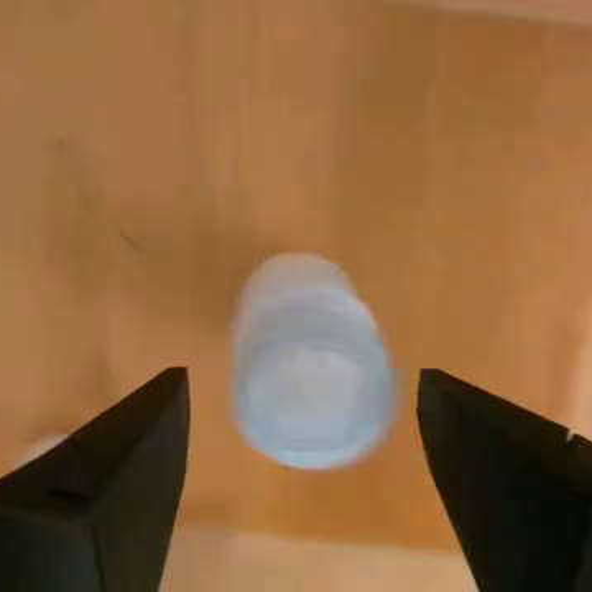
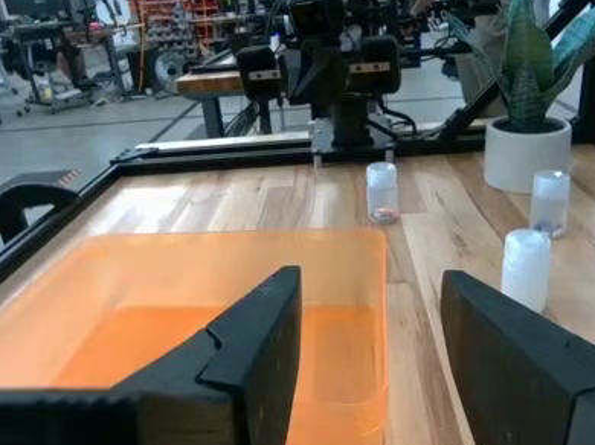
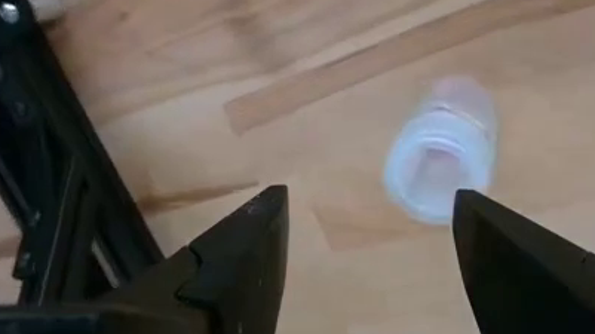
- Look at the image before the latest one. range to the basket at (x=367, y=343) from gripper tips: 11 in
